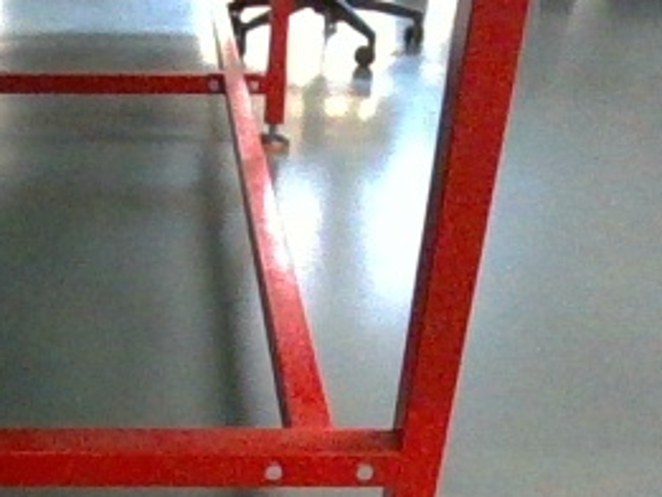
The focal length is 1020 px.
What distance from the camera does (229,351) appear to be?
53.23 inches

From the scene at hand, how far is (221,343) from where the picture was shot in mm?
1367

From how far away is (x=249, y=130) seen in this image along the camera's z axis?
1.779m

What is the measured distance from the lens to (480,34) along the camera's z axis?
2.456ft

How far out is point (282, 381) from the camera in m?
1.020

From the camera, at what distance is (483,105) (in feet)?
2.532

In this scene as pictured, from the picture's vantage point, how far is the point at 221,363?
1320 mm

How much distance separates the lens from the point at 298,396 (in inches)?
38.48

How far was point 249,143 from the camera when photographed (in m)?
1.708
